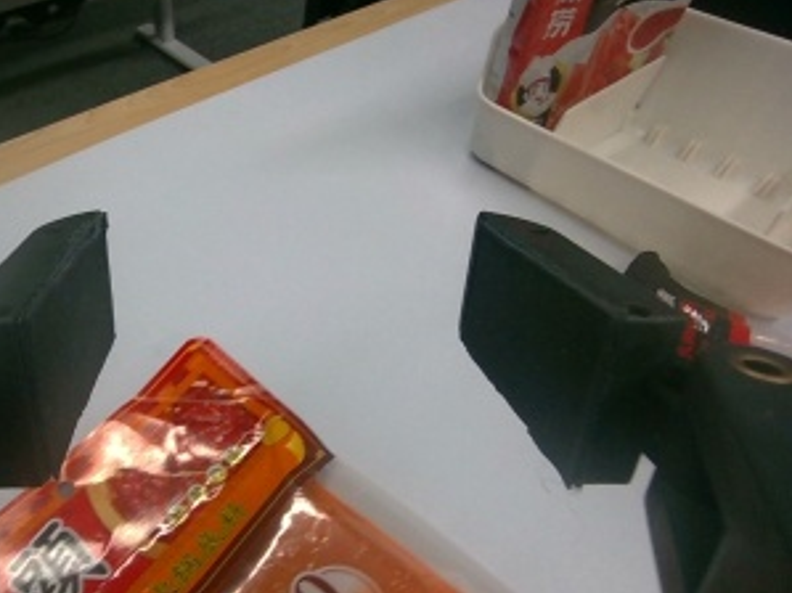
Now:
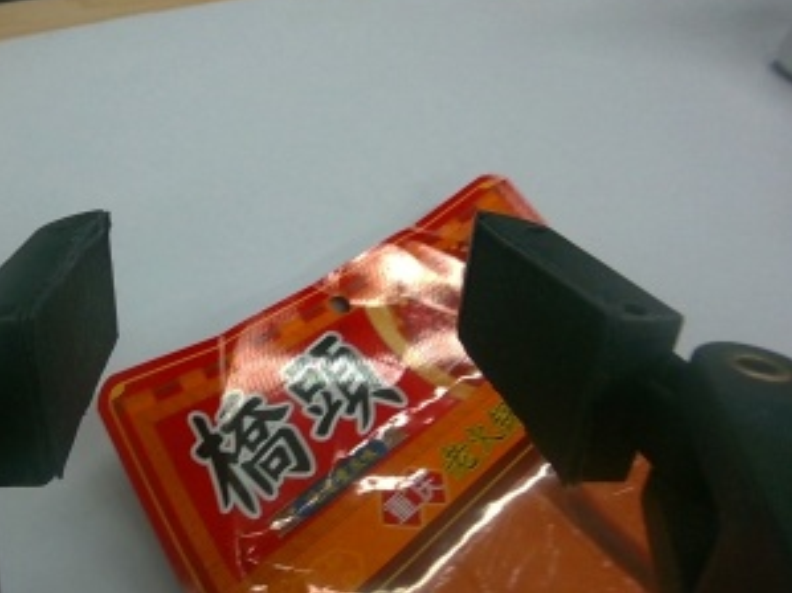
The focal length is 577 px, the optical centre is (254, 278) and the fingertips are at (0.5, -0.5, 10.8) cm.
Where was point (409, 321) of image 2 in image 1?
[121, 493]
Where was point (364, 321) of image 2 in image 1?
[84, 501]
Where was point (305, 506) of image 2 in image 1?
out of view
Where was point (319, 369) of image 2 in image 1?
[39, 559]
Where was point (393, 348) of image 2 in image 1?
[105, 523]
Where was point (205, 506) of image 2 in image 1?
out of view
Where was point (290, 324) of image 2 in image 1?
[19, 520]
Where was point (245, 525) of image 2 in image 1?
out of view
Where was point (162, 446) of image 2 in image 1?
out of view
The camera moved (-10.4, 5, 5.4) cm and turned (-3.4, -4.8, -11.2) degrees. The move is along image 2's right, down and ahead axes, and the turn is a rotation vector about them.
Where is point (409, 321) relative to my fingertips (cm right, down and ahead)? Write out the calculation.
In image 1: (121, 493)
Lens distortion: small
With the camera's turn undone = (121, 493) rotated by (3.4, 4.8, 11.2) degrees = (138, 428)
Shift in x = 138 - 409 = -271 px
Pixels from centre = 138 - 254 = -116 px
Depth = (focal length × move right - pixels from centre × move ahead) / shift = (577 × (-10.4) - (-116) × 5.4) / (-271) = (-6000.8 - (-626.4)) / (-271) = -5374.4 / (-271) = 19.8 cm
Right of the camera = (x - centre x) × depth / focal length = (409 - 254) × 19.8 / 577 = 5.3 cm
Down from the camera = (y - centre y) × depth / focal length = (321 - 278) × 19.8 / 577 = 1.5 cm
From the fingertips = (right, down, depth) - fingertips = (5.3, 1.5, 19.8) - (0.5, -0.5, 10.8) = (4.8, 2.0, 9.0) cm
Between the fingers? no
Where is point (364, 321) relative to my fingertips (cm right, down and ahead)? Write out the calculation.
In image 1: (84, 501)
Lens distortion: small
With the camera's turn undone = (84, 501) rotated by (3.4, 4.8, 11.2) degrees = (103, 427)
Shift in x = 103 - 364 = -261 px
Pixels from centre = 103 - 254 = -151 px
Depth = (focal length × move right - pixels from centre × move ahead) / shift = (577 × (-10.4) - (-151) × 5.4) / (-261) = (-6000.8 - (-815.4)) / (-261) = -5185.4 / (-261) = 19.9 cm
Right of the camera = (x - centre x) × depth / focal length = (364 - 254) × 19.9 / 577 = 3.8 cm
Down from the camera = (y - centre y) × depth / focal length = (321 - 278) × 19.9 / 577 = 1.5 cm
From the fingertips = (right, down, depth) - fingertips = (3.8, 1.5, 19.9) - (0.5, -0.5, 10.8) = (3.3, 2.0, 9.1) cm
Between the fingers? no
